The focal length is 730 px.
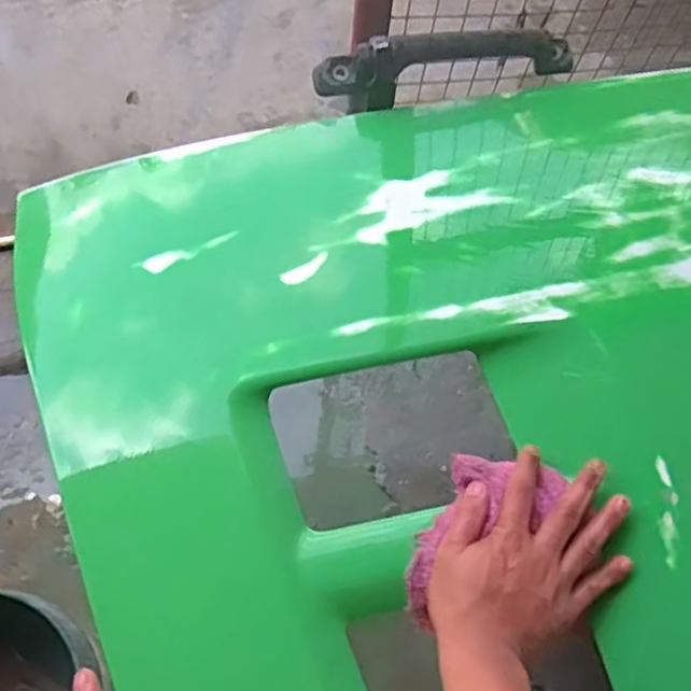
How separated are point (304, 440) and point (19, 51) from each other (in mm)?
1125

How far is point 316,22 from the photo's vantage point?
5.811 feet

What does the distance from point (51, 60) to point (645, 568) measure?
5.378 ft

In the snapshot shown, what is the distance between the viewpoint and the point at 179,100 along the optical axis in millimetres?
1630

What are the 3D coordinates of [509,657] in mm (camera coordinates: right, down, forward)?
(110, 209, 486)

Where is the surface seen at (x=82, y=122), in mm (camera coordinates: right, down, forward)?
(-578, -491, 1594)

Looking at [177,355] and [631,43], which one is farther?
[631,43]

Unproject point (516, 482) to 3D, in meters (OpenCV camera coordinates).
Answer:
(0.128, 0.103, 0.545)

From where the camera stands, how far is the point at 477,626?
0.485 metres

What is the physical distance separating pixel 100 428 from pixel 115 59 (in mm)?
1026

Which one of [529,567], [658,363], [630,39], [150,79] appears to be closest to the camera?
[529,567]

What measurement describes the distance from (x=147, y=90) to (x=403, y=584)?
1431 mm

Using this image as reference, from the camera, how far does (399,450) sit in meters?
1.338

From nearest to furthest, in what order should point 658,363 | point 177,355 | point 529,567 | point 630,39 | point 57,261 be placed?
1. point 529,567
2. point 658,363
3. point 57,261
4. point 177,355
5. point 630,39

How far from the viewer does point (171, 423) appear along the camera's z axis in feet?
3.726

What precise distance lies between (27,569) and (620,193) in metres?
1.074

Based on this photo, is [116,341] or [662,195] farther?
[116,341]

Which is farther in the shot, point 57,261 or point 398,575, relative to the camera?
point 57,261

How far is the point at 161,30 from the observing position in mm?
1744

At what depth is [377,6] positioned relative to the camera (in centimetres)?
112.5

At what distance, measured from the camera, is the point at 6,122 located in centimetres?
157.2

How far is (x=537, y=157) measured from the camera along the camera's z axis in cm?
73.5

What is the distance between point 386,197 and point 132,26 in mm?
1320
